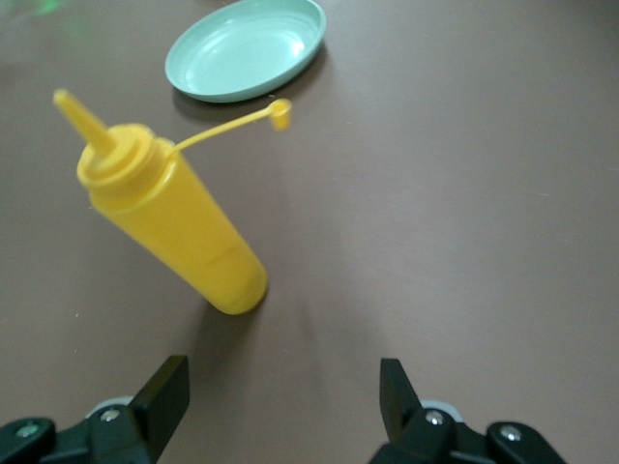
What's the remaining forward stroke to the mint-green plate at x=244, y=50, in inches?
13.1 inches
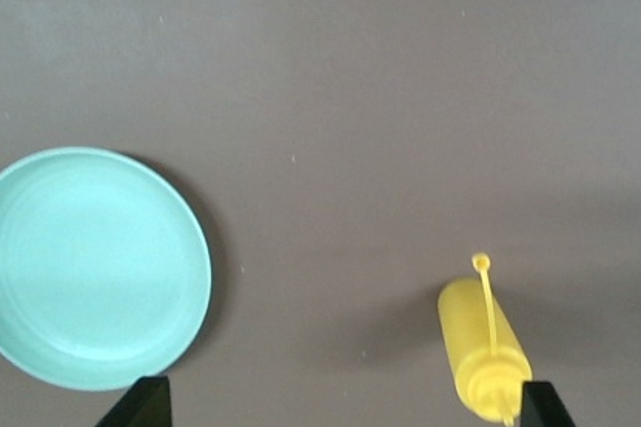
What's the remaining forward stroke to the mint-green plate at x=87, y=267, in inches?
12.8 inches
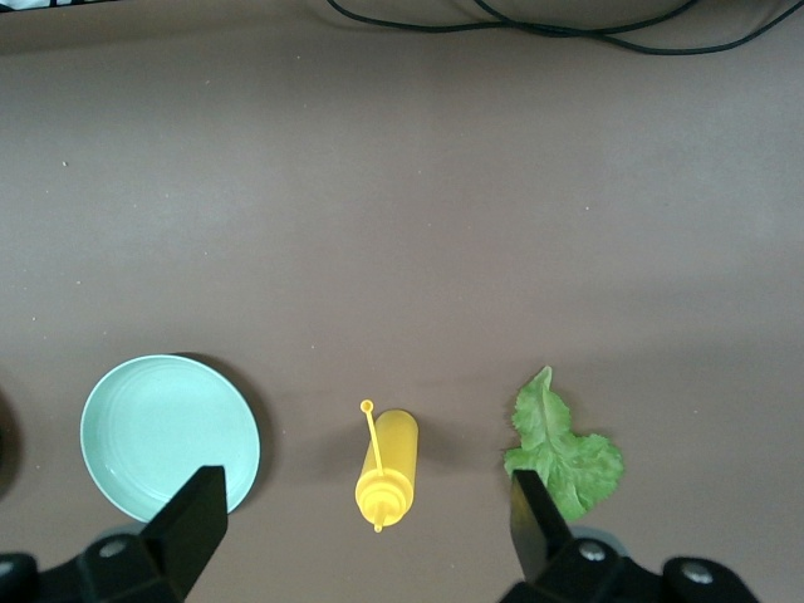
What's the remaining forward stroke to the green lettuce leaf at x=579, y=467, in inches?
13.1 inches
